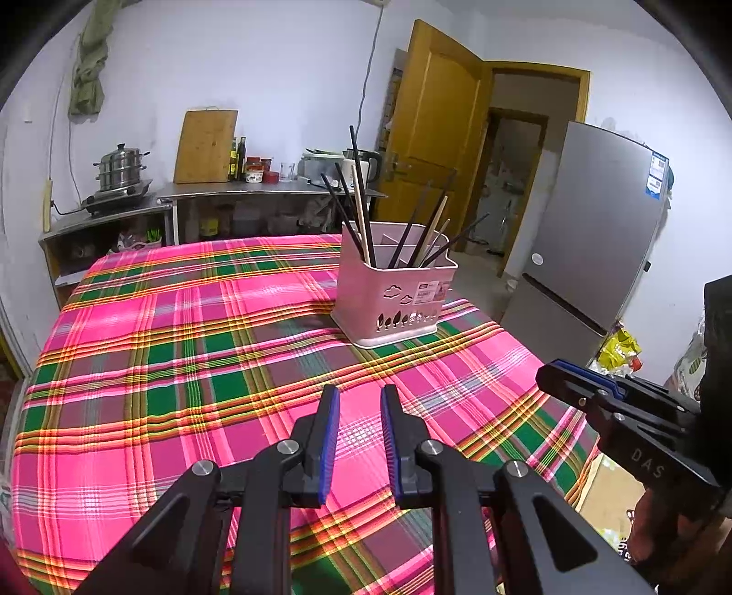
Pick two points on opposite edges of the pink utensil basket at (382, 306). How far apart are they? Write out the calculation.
True size ~ 15.5 cm
Edge pixels: (338, 279), (446, 294)
Size in pixels = sqrt((446 - 338)**2 + (294 - 279)**2) = 109 px
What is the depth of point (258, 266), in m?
0.502
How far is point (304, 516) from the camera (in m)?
0.177
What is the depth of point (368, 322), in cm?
35.1
